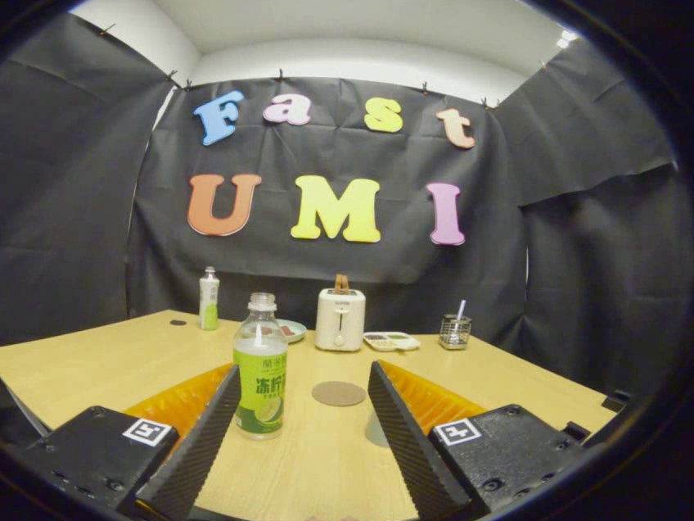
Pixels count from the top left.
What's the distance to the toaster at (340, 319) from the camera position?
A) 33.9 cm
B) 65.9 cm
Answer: B
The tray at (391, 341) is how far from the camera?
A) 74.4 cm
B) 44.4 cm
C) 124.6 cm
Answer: A
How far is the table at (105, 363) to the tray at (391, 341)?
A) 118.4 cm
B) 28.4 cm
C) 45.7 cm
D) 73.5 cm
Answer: D
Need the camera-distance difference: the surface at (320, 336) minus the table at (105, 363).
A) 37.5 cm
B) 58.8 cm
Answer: A
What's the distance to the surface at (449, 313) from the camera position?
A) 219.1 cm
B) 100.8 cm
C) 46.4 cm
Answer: B
